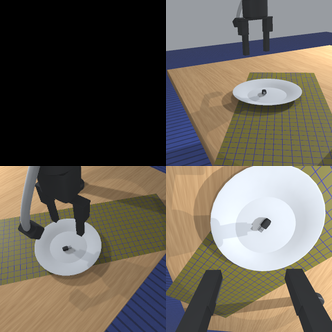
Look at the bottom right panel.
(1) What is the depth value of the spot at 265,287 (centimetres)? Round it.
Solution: 37
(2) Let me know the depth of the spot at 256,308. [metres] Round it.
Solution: 0.45
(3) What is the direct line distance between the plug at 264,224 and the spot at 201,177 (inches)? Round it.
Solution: 6
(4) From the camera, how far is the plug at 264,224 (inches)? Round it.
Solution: 9
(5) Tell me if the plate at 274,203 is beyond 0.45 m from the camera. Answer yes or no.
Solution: no
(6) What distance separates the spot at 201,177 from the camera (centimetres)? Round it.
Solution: 19
